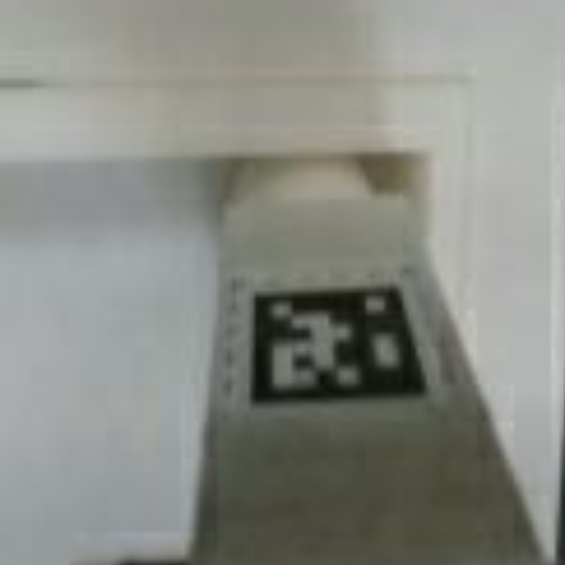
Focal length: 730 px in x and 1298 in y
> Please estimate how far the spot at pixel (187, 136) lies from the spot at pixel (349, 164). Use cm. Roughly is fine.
3 centimetres
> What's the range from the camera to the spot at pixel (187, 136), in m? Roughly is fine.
0.12 metres
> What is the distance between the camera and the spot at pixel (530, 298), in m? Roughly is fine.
0.14 metres
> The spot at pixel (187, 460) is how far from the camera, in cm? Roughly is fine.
16 centimetres
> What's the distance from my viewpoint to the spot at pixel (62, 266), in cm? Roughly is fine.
15 centimetres
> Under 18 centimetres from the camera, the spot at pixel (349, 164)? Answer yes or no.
yes
